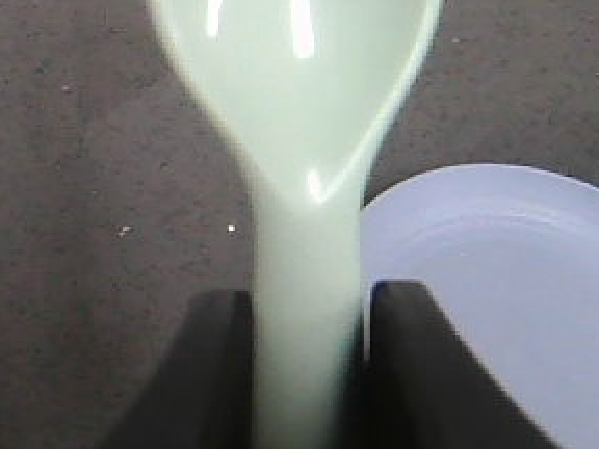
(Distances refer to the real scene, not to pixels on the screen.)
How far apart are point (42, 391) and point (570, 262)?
289mm

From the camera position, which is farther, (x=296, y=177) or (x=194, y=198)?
(x=194, y=198)

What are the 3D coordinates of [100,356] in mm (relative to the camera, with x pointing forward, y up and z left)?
(506, -63, 96)

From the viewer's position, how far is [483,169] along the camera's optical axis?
583 millimetres

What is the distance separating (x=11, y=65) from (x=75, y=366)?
222 millimetres

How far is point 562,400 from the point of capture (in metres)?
0.52

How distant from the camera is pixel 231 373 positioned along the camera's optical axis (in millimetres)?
98

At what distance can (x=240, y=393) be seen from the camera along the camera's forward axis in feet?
0.33

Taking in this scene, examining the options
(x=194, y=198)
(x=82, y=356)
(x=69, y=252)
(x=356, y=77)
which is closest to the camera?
(x=356, y=77)

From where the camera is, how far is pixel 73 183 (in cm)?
57.5

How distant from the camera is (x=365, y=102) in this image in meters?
0.13

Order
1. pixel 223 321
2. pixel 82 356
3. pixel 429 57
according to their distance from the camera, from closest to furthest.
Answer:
pixel 223 321 < pixel 82 356 < pixel 429 57

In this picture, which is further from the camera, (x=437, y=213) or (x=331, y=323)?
(x=437, y=213)

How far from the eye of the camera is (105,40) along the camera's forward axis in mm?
657

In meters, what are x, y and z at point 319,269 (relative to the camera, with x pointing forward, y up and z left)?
(0.120, -0.005, -0.002)

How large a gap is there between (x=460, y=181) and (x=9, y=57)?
0.29 m

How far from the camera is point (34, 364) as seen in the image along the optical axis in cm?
49.9

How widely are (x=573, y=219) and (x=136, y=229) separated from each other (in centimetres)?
24.5

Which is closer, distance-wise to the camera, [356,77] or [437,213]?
[356,77]

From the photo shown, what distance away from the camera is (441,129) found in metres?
0.64

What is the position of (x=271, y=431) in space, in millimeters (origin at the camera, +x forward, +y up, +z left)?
(121, -23, 3)

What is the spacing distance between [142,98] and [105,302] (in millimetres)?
153

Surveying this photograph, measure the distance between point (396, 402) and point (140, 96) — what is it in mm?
548
